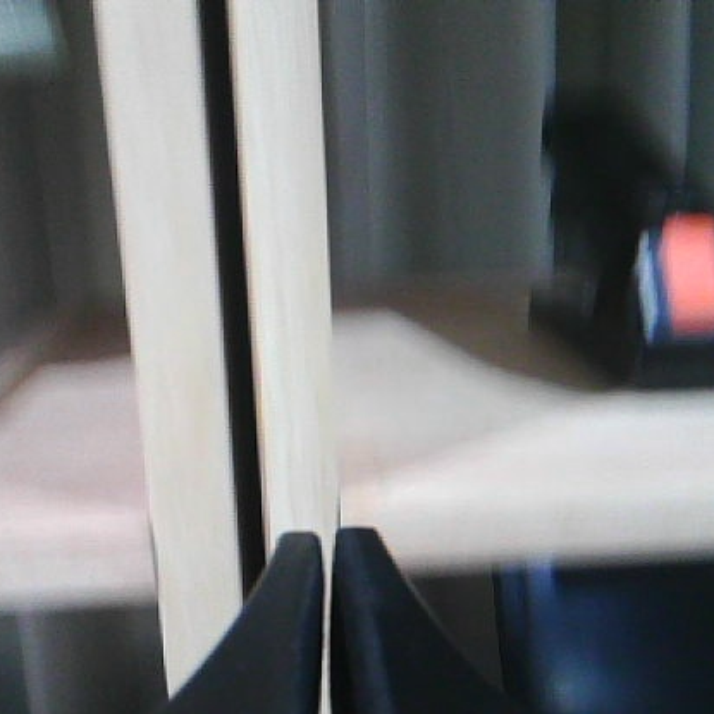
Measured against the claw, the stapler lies right.
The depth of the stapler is 26.9 cm.
